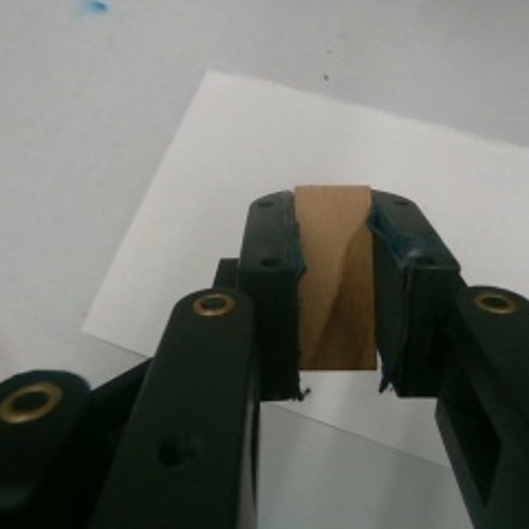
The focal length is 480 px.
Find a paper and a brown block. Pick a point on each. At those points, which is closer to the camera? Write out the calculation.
Paper: at (512, 203), depth ≈ 15.7 cm
Brown block: at (331, 206), depth ≈ 10.0 cm
Comparison: 10.0 < 15.7
Closer: brown block
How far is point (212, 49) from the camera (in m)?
0.18
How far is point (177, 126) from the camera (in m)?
0.17
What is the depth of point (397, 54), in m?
0.18
